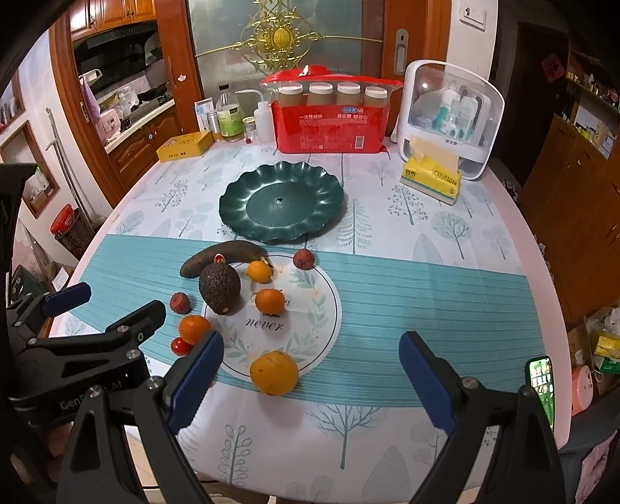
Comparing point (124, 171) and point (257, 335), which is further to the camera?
point (124, 171)

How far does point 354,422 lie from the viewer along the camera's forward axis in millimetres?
237

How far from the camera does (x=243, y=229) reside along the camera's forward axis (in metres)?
0.40

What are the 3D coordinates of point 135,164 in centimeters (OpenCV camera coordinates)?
(-118.8, -68.6, 116.1)

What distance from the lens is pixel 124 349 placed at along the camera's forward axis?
8.3 centimetres

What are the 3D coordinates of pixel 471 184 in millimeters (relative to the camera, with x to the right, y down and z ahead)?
(440, -224, 511)

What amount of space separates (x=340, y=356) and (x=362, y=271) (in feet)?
0.46

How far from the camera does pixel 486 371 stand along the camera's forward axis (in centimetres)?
25.4

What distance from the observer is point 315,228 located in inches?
15.42

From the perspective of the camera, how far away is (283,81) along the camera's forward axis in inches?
16.45

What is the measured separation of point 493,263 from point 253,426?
1.604ft

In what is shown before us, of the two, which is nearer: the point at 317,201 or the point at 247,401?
the point at 247,401

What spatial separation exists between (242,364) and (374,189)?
425 millimetres

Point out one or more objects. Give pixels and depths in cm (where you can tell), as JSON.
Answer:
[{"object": "empty dark green scalloped plate", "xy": [280, 205], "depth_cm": 45.0}, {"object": "lit phone", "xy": [540, 381]}, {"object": "large orange", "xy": [274, 372], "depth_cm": 23.3}]

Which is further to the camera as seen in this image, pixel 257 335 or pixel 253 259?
pixel 253 259

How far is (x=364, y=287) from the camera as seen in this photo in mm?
346

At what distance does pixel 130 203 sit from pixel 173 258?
329 millimetres

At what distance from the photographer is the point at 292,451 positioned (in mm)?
218
